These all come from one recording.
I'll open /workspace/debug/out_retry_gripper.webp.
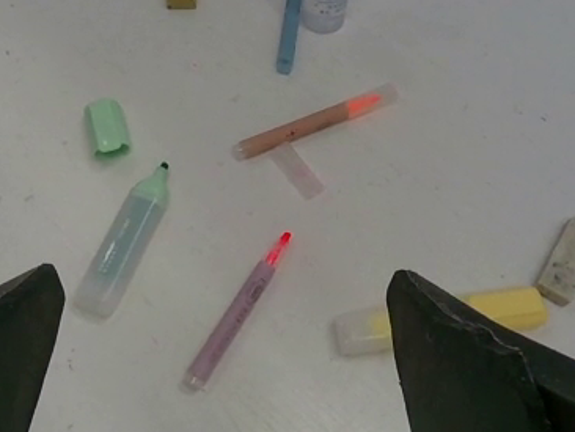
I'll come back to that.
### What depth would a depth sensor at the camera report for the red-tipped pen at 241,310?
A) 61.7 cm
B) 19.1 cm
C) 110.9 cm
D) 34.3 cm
D) 34.3 cm

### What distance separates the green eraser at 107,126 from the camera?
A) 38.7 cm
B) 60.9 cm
A) 38.7 cm

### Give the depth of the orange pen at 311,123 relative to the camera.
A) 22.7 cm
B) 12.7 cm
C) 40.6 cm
C) 40.6 cm

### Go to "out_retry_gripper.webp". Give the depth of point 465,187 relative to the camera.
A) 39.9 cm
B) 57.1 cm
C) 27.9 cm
A) 39.9 cm

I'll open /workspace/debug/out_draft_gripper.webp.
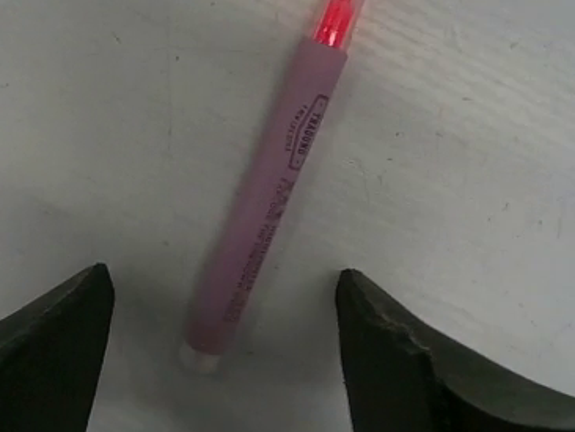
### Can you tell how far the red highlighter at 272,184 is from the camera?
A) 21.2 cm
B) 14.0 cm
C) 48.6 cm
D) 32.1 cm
B) 14.0 cm

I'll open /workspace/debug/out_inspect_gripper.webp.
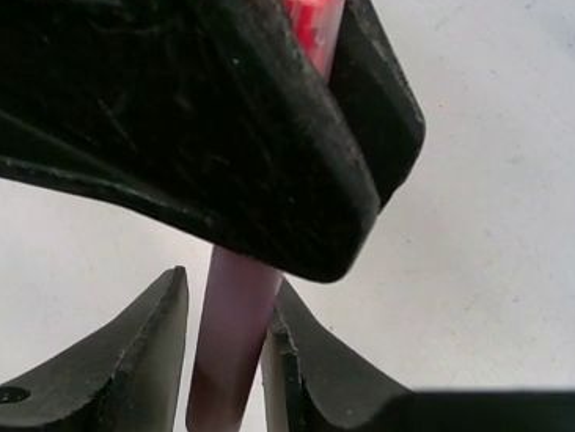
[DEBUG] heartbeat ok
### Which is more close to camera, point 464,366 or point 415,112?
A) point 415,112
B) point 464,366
A) point 415,112

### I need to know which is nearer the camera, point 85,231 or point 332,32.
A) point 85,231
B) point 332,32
B) point 332,32

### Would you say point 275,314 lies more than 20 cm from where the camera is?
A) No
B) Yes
A) No

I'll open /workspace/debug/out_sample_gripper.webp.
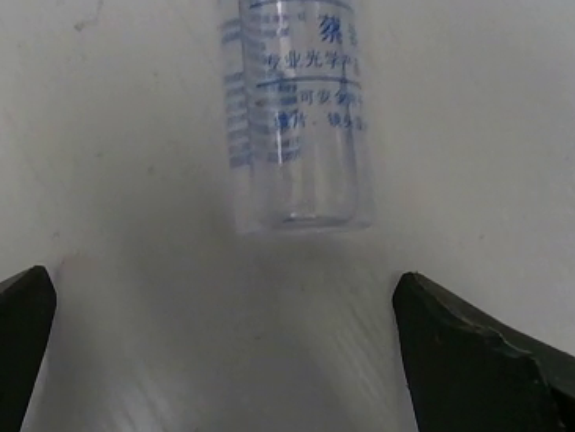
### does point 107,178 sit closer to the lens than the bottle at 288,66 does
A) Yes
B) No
B) No

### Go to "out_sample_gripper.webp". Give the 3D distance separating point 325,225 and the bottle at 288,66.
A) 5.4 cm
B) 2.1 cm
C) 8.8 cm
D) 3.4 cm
D) 3.4 cm

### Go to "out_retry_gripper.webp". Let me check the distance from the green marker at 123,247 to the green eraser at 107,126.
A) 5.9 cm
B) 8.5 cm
B) 8.5 cm

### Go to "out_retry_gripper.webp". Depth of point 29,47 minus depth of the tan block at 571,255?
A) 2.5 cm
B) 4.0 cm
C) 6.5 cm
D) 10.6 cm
C) 6.5 cm

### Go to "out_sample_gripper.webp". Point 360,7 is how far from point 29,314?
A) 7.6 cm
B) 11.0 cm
B) 11.0 cm

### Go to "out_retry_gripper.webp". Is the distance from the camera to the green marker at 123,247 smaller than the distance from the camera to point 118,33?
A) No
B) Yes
B) Yes

